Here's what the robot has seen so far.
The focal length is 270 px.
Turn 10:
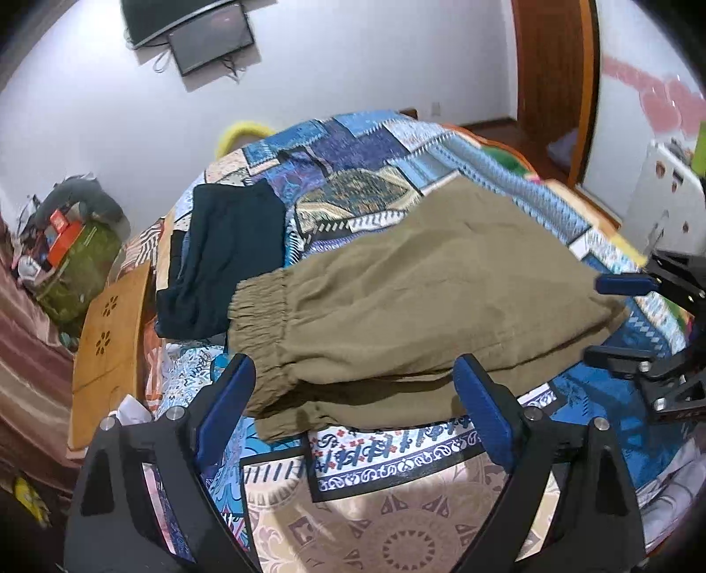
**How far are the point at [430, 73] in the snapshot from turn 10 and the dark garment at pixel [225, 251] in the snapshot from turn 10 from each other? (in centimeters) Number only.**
178.2

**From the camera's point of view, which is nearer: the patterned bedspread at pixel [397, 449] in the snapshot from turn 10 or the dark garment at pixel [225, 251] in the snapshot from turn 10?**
patterned bedspread

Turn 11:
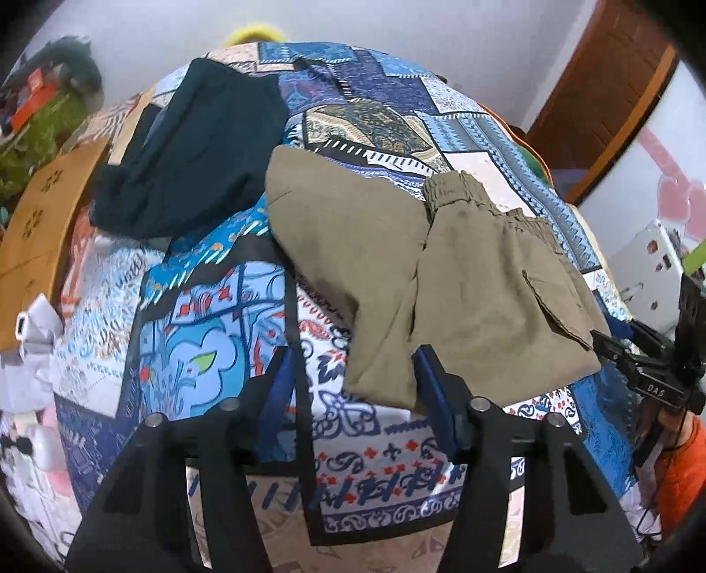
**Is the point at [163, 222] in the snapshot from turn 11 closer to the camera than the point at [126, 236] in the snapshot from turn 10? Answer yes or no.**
yes

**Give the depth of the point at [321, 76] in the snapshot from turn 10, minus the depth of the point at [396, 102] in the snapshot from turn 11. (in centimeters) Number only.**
69.0

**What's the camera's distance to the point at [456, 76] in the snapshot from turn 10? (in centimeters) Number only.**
141.1

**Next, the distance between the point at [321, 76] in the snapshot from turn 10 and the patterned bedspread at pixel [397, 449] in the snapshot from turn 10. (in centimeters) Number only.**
163.3

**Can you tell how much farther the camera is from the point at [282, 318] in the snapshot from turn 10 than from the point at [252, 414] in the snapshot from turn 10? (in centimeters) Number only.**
4.9

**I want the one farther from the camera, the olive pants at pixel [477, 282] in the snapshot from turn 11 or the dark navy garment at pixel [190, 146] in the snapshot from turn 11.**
dark navy garment

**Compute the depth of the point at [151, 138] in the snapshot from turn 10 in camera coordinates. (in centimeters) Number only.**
98.4

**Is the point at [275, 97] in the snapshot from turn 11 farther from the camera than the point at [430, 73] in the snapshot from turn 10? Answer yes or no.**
no

